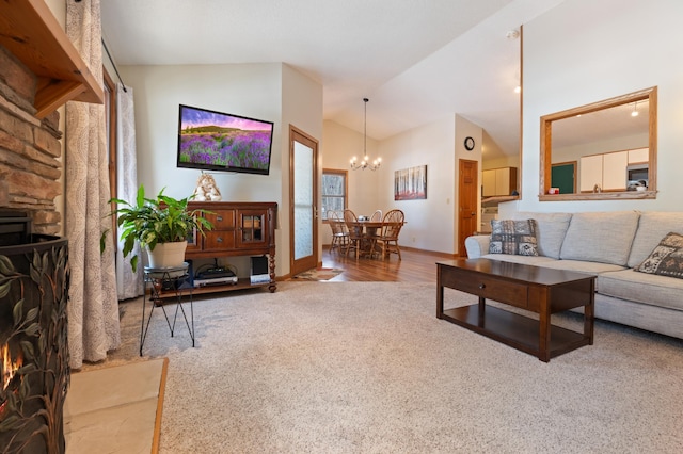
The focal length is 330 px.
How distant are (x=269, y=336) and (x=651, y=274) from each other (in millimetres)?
2727

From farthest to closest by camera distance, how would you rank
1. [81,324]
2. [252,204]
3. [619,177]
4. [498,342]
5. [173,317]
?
[619,177], [252,204], [173,317], [498,342], [81,324]

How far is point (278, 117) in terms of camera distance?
4016 millimetres

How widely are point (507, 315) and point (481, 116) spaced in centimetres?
472

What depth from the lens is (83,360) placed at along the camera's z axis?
192 centimetres

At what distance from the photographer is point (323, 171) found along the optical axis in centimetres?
770

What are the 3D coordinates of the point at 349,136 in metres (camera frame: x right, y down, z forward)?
(0.20, -2.22, 8.05)

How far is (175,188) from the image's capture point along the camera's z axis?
12.1ft

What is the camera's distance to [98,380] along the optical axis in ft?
5.23

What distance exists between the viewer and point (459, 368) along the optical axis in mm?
1817

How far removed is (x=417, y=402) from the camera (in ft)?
4.88

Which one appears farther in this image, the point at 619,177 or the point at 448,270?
the point at 619,177

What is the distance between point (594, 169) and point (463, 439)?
262 inches

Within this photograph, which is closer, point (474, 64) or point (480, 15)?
point (480, 15)

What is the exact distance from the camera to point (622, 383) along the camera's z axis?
1651mm

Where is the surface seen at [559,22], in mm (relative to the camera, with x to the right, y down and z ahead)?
(2340, -2191, 3504)

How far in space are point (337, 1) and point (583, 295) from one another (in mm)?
3153

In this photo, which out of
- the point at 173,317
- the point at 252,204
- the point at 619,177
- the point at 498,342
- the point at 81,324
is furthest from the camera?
the point at 619,177

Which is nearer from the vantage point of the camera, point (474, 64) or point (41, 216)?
point (41, 216)

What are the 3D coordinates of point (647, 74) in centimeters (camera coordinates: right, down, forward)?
(274, -137, 293)

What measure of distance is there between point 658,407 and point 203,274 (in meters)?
3.36

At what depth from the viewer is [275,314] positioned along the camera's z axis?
2787 millimetres

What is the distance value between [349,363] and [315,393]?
1.16 ft
